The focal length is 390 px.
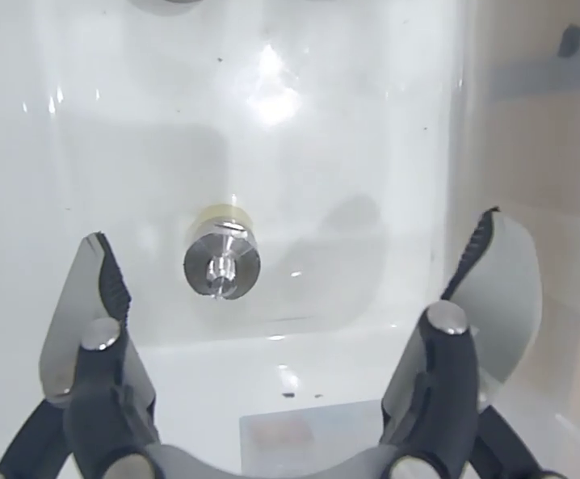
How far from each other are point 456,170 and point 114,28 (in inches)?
6.10

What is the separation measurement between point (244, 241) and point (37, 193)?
0.092 m

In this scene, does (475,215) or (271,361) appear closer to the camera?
(475,215)

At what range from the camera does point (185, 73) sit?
15.2cm

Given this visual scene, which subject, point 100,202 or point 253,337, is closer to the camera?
point 100,202

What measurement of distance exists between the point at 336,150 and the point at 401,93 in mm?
38

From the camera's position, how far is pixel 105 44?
0.478 ft

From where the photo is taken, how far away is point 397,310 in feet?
0.636

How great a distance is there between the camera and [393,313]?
0.194m

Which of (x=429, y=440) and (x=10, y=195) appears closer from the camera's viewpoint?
(x=429, y=440)

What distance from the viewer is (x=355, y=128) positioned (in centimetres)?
16.7

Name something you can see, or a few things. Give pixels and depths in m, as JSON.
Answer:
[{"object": "small silver stud", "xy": [220, 270], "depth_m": 0.126}]

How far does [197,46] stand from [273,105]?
38 mm

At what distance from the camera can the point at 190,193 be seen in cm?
16.5

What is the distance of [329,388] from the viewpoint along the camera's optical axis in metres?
0.200

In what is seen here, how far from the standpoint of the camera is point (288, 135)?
164 millimetres

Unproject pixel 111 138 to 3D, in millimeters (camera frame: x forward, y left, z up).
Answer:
(155, 74, 41)

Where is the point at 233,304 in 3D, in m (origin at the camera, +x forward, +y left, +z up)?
(0.181, 0.028, -0.031)
